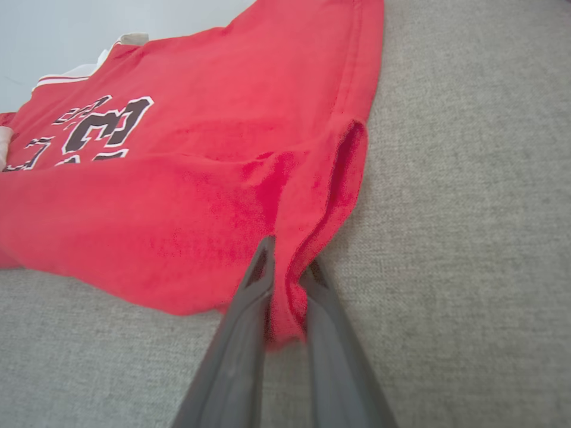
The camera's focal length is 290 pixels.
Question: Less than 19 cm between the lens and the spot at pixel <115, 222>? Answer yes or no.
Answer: Yes.

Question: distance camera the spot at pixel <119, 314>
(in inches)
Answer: 4.8 in.

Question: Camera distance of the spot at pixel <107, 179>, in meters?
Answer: 0.145 m.

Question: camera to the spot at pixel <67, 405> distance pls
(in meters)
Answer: 0.107 m.

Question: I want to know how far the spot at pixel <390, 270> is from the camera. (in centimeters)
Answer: 9.2 cm.

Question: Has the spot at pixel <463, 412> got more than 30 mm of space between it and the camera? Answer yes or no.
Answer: Yes.

